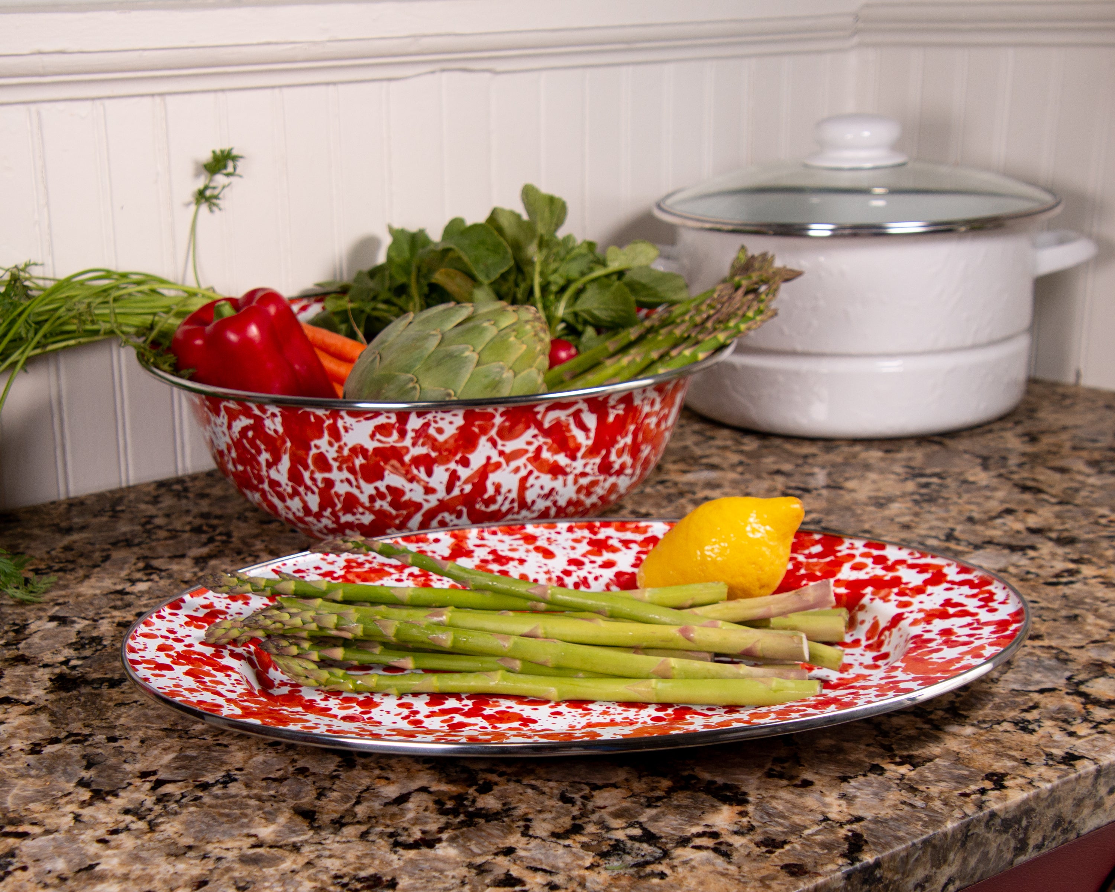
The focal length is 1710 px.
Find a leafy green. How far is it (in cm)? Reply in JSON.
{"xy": [507, 274], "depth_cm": 104.1}
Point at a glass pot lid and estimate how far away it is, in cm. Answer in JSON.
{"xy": [855, 192], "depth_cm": 107.9}
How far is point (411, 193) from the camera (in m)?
1.143
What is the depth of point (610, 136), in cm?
124.9
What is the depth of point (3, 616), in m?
0.851
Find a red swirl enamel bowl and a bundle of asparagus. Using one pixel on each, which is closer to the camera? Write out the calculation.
Red swirl enamel bowl: at (437, 455), depth ≈ 86.2 cm
Bundle of asparagus: at (540, 636), depth ≈ 73.5 cm
Comparison: 73.5 < 86.2
Closer to the camera: bundle of asparagus
